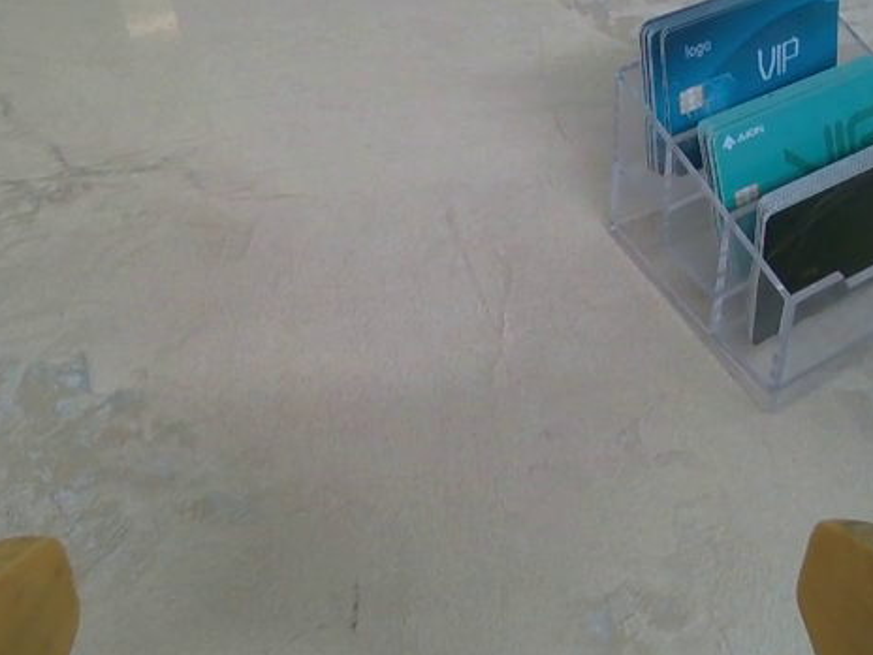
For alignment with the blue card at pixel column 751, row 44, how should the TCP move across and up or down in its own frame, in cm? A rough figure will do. The offset is 12cm to the right and 4cm up.
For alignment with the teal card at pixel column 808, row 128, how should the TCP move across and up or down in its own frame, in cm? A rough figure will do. The offset is 14cm to the right and 1cm up.
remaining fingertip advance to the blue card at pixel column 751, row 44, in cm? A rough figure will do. Roughly 22cm ahead of the tips.
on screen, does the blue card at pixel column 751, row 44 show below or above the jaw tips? The blue card at pixel column 751, row 44 appears above the jaw tips in the frame.
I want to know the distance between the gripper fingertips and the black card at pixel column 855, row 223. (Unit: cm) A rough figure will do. Around 23cm, I'd say.
